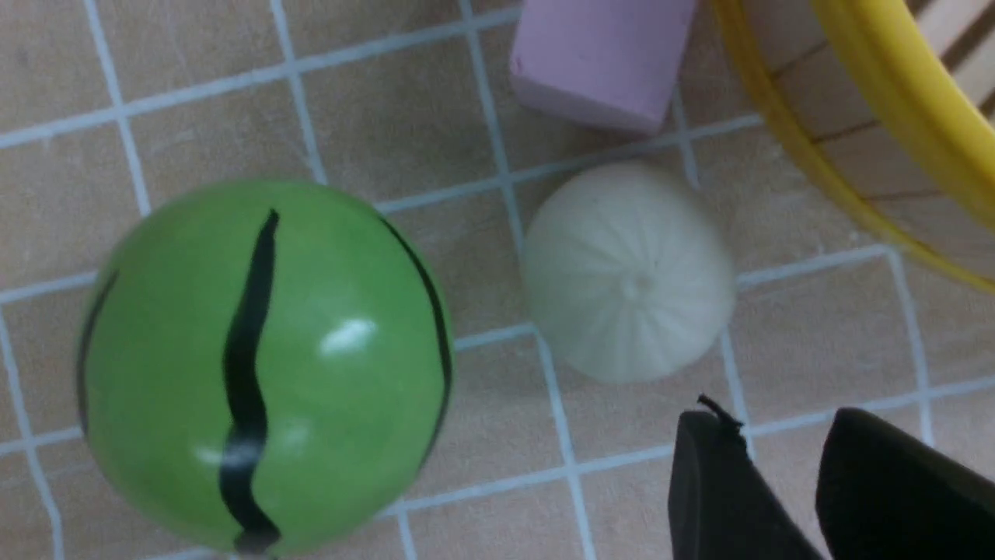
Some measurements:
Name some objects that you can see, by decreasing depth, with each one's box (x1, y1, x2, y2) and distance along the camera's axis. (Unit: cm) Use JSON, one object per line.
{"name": "white round object", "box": [522, 161, 736, 383], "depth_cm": 15.1}
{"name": "purple block", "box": [511, 0, 696, 134], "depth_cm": 15.0}
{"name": "yellow basket", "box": [712, 0, 995, 291], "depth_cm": 13.2}

